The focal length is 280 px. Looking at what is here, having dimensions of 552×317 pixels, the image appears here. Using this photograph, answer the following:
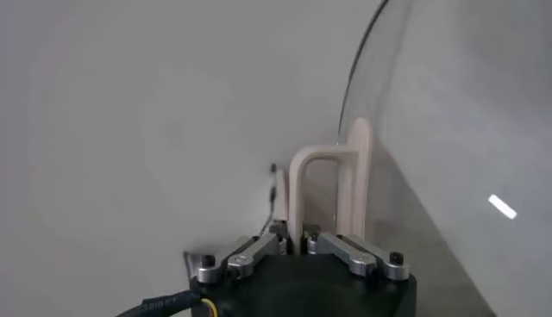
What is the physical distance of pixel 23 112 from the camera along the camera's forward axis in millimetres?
543

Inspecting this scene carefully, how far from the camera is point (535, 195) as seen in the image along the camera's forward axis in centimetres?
25.2

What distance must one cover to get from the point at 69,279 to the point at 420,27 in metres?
1.096

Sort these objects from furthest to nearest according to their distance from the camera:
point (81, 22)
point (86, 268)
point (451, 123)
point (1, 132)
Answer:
point (86, 268), point (1, 132), point (81, 22), point (451, 123)

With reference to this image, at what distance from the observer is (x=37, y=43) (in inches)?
18.95

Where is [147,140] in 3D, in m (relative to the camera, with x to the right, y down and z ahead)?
(-0.279, -0.044, 0.603)

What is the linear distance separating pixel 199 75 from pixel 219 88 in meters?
0.043

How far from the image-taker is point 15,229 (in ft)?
2.345

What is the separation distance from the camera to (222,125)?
23.20 inches

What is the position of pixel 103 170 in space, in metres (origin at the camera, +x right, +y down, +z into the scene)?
(-0.399, 0.022, 0.639)

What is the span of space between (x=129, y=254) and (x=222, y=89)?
0.569m

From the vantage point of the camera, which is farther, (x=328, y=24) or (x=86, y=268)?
(x=86, y=268)

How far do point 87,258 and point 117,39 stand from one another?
639 mm

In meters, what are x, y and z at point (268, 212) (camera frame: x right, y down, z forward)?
(-0.026, 0.132, 0.734)

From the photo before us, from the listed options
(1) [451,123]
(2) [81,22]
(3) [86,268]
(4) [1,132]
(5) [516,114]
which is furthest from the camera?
(3) [86,268]

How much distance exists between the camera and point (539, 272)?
24.7 cm

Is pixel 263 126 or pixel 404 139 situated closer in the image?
pixel 404 139

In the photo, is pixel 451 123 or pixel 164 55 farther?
pixel 164 55

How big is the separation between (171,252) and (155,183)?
0.246 metres

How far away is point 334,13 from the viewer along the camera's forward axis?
0.476m

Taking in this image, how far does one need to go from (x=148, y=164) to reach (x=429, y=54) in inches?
23.06

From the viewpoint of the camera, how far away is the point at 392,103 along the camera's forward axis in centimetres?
52.4

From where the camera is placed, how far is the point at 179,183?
2.201 ft
